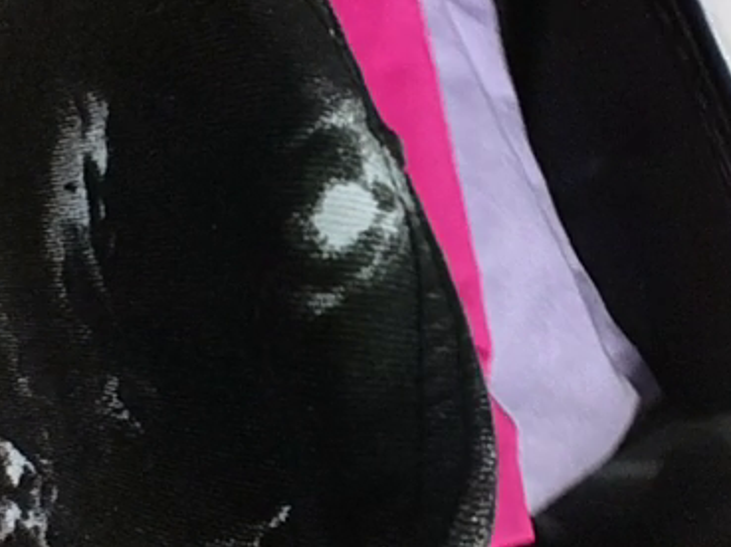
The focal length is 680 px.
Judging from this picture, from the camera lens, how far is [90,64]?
0.479 feet

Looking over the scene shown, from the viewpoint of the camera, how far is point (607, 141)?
0.650ft

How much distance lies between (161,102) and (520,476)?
13.4 centimetres

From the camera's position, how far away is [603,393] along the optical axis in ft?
0.64

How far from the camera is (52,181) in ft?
0.50

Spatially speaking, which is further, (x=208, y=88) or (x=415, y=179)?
(x=415, y=179)

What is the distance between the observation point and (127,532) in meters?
0.15

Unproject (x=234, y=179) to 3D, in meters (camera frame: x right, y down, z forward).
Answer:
(-0.027, -0.019, 0.135)

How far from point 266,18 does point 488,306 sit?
0.330 ft

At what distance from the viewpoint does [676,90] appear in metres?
0.17

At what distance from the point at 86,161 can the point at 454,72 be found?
105 mm

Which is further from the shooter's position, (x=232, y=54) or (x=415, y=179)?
(x=415, y=179)

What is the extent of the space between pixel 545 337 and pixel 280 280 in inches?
3.67

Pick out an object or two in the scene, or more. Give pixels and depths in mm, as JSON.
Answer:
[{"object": "black denim garment", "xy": [119, 302], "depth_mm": 152}]

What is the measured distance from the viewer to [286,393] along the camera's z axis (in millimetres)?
134

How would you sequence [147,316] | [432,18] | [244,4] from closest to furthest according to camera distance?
[244,4], [147,316], [432,18]

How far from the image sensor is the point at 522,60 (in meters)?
0.22

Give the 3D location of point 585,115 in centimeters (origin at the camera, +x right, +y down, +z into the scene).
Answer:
(6.9, -5.0, 20.3)
